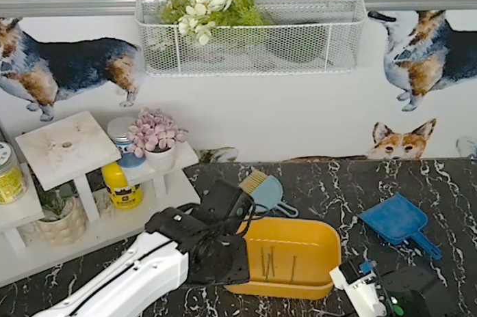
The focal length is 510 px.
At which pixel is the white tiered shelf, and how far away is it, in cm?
(72, 199), 105.1 cm
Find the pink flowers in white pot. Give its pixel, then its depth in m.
(153, 136), 0.929 m
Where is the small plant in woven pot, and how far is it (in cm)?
(62, 223), 102.4 cm
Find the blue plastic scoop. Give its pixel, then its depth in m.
(398, 219), 1.135 m
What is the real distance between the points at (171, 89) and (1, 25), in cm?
35.1
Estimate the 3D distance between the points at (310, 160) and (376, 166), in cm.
16.1
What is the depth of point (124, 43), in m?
1.030
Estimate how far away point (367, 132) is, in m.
1.226
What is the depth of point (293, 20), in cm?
95.4
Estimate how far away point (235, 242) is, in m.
0.782
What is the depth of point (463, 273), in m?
1.045
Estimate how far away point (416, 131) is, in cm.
122.5
